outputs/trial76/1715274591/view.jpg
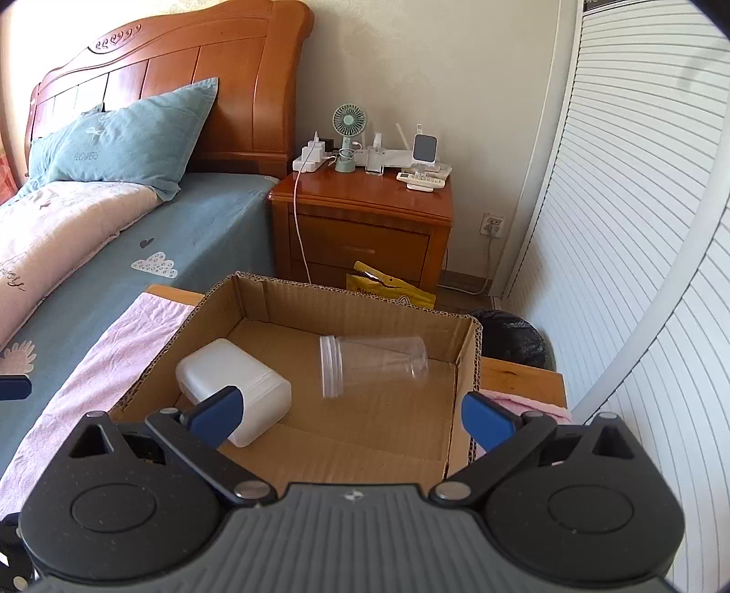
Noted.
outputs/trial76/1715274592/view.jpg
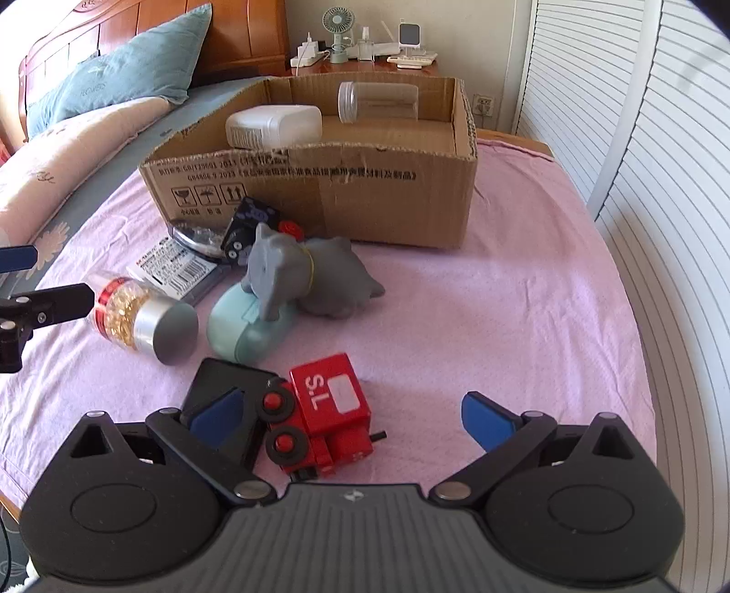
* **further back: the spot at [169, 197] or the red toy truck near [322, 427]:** The spot at [169, 197]
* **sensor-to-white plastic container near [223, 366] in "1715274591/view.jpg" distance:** 25.8 centimetres
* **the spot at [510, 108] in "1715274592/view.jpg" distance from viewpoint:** 104.5 centimetres
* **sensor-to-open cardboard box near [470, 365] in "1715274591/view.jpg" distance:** 26.8 centimetres
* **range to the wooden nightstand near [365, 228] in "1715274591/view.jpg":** 84.8 centimetres
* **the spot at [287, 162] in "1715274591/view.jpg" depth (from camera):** 95.6 centimetres
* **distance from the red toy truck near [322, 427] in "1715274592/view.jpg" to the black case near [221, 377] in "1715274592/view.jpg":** 7.3 centimetres
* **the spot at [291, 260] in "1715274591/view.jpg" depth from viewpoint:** 96.5 centimetres
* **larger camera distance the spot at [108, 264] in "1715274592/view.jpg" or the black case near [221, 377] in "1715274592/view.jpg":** The spot at [108, 264] in "1715274592/view.jpg"
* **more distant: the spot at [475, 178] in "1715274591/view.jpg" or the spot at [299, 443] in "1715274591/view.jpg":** The spot at [475, 178] in "1715274591/view.jpg"
